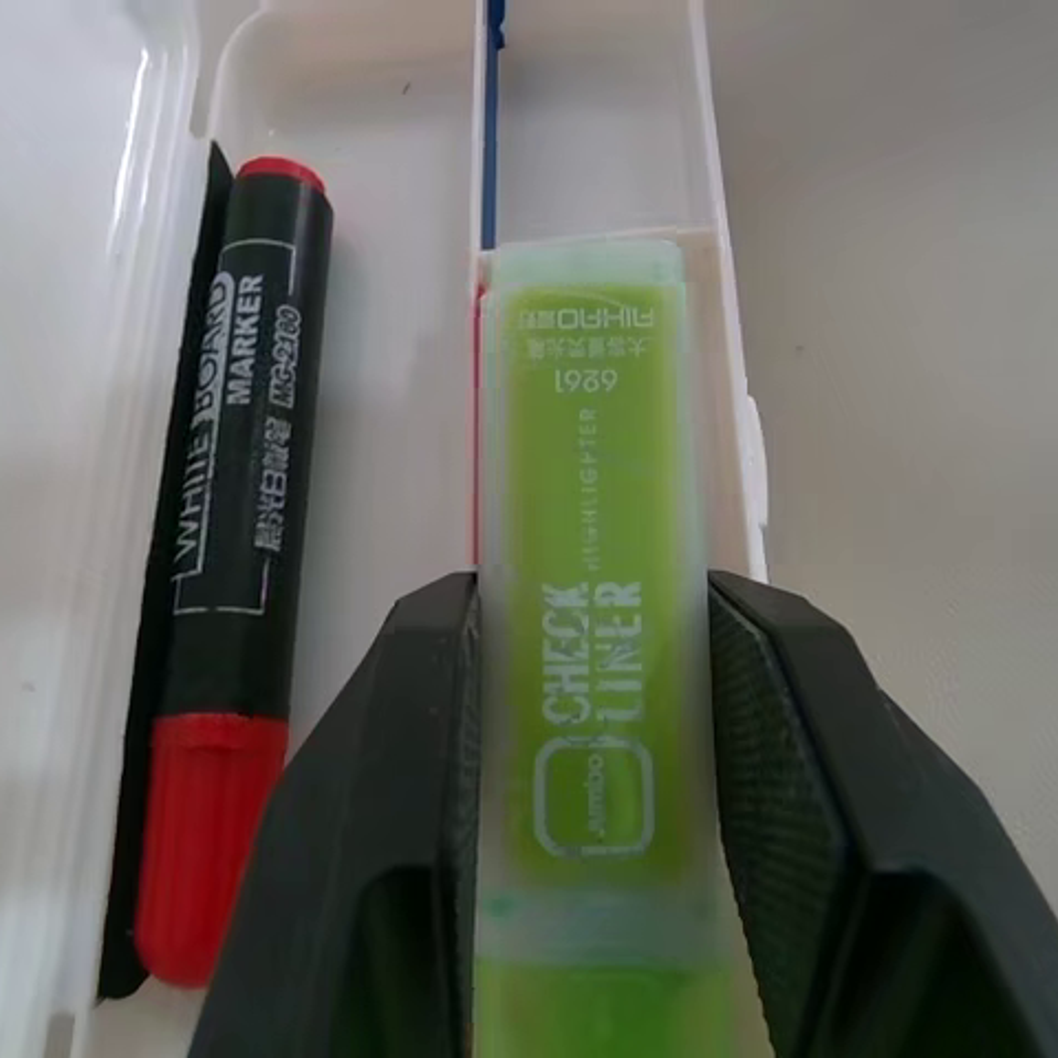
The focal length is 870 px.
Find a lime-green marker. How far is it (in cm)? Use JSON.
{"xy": [587, 554], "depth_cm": 9.0}
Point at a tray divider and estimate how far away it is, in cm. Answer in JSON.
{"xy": [479, 133], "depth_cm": 13.0}
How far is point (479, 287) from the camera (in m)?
0.109
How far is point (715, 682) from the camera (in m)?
0.088
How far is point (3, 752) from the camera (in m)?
0.105
